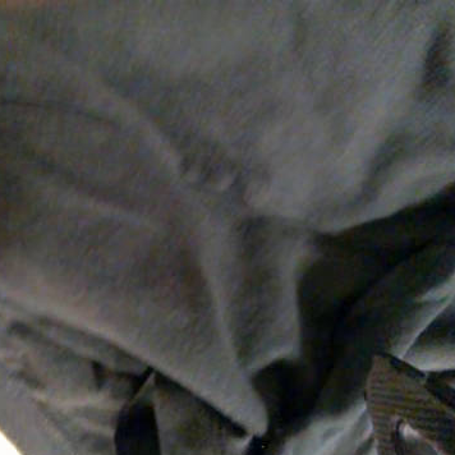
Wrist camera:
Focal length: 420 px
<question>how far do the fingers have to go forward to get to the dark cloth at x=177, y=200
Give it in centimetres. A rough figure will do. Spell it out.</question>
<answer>five centimetres</answer>
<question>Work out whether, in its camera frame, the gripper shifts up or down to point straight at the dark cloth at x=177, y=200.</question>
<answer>up</answer>
